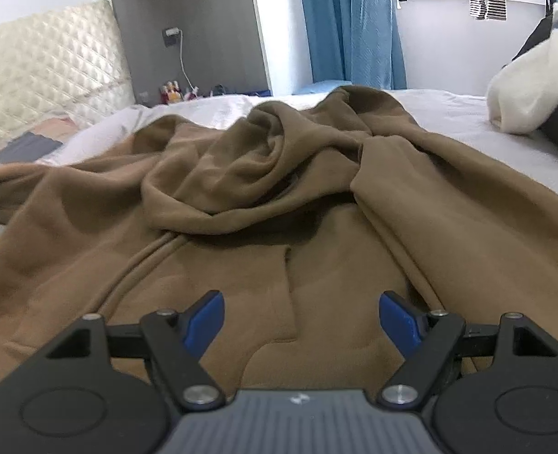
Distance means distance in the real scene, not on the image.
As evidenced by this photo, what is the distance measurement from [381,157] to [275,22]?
1582 millimetres

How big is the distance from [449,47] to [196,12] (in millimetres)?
1544

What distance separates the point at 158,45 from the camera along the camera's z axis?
143.2 centimetres

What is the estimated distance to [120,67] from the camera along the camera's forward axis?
3.959 ft

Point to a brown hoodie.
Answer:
(296, 216)

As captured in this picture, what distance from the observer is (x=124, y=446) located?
4.2 centimetres

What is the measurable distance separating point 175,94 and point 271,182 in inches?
52.21

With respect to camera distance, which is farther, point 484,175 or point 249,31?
point 249,31

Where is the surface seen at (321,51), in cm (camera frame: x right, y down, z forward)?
(26.6, -115.6, 202.5)

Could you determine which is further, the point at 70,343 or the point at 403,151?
the point at 403,151

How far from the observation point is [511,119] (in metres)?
0.40

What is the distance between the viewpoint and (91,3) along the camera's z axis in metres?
1.00

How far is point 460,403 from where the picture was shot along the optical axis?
50mm

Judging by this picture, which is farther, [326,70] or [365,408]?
[326,70]

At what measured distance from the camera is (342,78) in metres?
2.07

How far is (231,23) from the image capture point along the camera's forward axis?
1.40 meters

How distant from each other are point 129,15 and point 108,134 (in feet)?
2.87

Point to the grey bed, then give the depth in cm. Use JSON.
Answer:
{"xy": [525, 148], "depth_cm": 39.9}

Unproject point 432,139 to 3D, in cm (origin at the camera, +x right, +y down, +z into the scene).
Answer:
(16.1, -9.3, 32.5)
